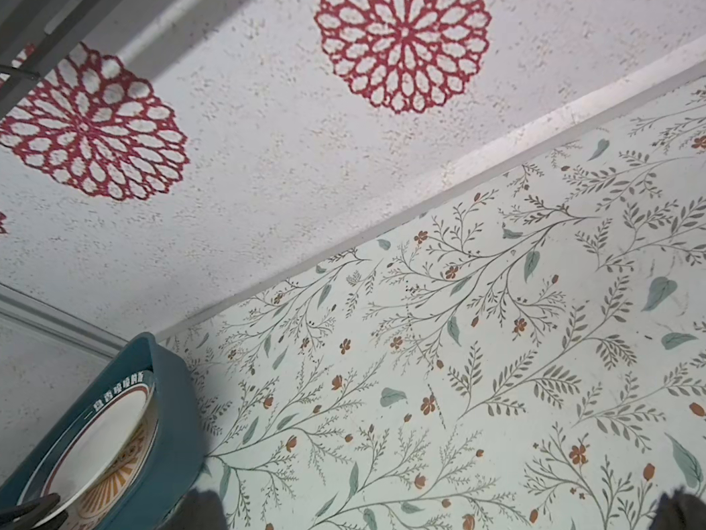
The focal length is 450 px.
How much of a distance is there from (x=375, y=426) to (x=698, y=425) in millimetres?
274

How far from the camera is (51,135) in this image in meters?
0.597

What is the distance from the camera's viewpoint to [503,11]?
16.34 inches

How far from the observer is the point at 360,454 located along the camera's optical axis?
16.96 inches

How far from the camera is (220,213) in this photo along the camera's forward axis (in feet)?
2.171

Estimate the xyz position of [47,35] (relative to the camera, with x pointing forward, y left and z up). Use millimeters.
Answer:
(401, 225, 164)

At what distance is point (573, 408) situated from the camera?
313 mm

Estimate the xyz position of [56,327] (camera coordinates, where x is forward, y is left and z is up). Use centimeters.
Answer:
(86.8, 47.2, -9.7)

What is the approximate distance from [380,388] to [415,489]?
0.102 metres

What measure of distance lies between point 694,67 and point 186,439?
67.1cm

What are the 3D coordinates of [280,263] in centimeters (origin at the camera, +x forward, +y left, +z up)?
(71.6, 9.9, 0.2)

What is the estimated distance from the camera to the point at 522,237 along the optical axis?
42.4cm

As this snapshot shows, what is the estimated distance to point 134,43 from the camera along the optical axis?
0.499 meters

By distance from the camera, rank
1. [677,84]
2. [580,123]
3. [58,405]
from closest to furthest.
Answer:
[677,84] < [580,123] < [58,405]

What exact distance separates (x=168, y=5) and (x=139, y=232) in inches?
12.77

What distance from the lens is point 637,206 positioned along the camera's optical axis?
354 mm

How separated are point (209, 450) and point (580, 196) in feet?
1.661

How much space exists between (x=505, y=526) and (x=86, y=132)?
1.913 feet

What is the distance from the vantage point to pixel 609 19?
40.1cm

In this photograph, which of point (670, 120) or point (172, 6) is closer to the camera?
point (670, 120)

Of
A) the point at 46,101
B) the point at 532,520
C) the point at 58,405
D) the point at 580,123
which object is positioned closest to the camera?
the point at 532,520

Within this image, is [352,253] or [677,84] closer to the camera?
[677,84]

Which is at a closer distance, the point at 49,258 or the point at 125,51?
the point at 125,51
